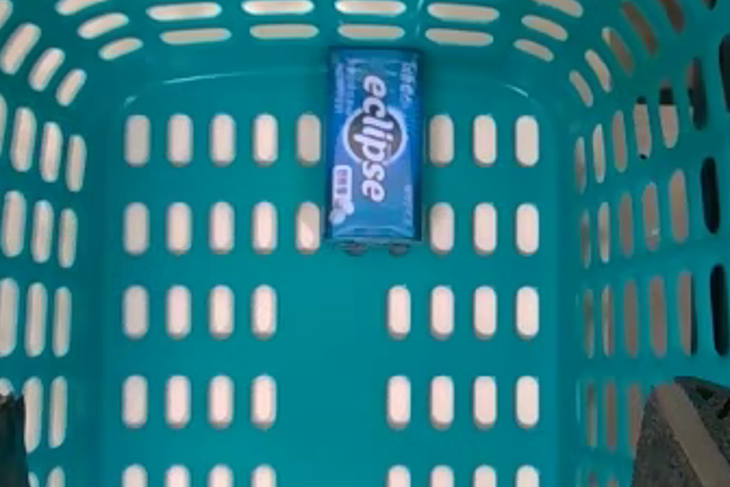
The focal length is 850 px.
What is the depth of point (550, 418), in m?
0.356
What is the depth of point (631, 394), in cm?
28.9
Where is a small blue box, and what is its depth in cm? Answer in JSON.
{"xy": [376, 107], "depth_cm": 33.6}
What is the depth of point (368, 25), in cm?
32.6
